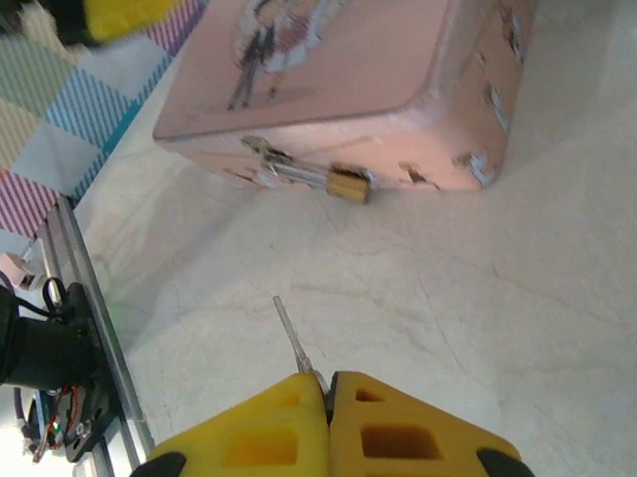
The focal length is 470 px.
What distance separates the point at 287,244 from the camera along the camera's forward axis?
0.35 metres

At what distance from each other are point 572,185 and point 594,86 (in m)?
0.06

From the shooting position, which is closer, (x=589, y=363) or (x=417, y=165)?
(x=589, y=363)

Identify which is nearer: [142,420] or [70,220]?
[142,420]

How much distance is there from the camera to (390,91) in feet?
0.69

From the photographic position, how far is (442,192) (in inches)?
10.91

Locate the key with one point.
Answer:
(294, 337)

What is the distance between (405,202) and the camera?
29.1 cm

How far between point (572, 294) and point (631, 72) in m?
0.12

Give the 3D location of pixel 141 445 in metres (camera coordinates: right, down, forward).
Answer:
(-0.140, 0.164, 0.372)

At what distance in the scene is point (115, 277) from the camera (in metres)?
0.50

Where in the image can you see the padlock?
(348, 186)

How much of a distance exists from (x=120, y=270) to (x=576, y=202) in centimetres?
43.4

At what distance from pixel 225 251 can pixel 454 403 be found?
22.7 cm

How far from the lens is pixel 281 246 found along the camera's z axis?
0.35 meters

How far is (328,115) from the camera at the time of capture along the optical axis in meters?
0.23

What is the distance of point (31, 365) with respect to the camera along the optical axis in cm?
41.4

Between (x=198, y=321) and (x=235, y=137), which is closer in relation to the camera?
(x=235, y=137)

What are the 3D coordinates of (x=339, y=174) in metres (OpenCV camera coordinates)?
(0.013, -0.040, 0.291)
